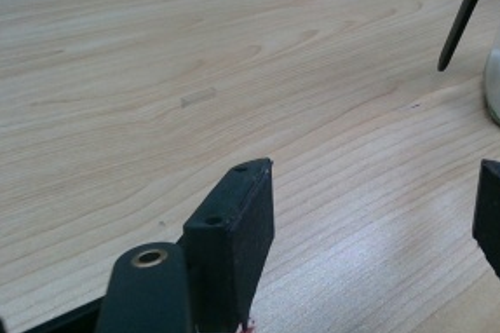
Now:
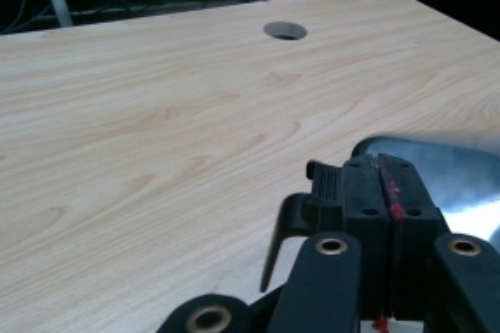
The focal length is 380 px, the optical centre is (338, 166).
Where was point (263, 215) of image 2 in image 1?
[415, 53]
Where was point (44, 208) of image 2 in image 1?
[246, 46]
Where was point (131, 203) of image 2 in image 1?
[308, 44]
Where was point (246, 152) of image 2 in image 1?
[385, 19]
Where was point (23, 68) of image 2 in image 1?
out of view
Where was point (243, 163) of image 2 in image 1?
[385, 25]
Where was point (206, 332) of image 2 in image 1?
on the gripper
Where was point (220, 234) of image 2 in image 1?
[385, 62]
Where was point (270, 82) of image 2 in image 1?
out of view
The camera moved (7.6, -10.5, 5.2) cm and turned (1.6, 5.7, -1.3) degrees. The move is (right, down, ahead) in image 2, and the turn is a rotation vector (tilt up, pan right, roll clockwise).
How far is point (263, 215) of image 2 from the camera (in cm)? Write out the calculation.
Same point in image 1: (415, 53)
Lens distortion: small
Without the rotation = (415, 53) rotated by (-1.6, -5.7, 1.3) degrees = (378, 67)
Shift in y = 67 - 215 = -148 px
Pixels from centre = 67 - 166 = -99 px
Depth = (focal length × move down - pixels from centre × move ahead) / shift = (380 × (-10.5) - (-99) × 5.2) / (-148) = (-3990 - (-514.8)) / (-148) = -3475.2 / (-148) = 23.5 cm
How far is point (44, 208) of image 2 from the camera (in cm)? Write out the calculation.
Same point in image 1: (246, 46)
Lens distortion: small
Without the rotation = (246, 46) rotated by (-1.6, -5.7, 1.3) degrees = (209, 52)
Shift in x = 209 - 44 = 165 px
Pixels from centre = 209 - 338 = -129 px
Depth = (focal length × move right - pixels from centre × move ahead) / shift = (380 × 7.6 - (-129) × 5.2) / 165 = (2888 - (-670.8)) / 165 = 3558.8 / 165 = 21.6 cm
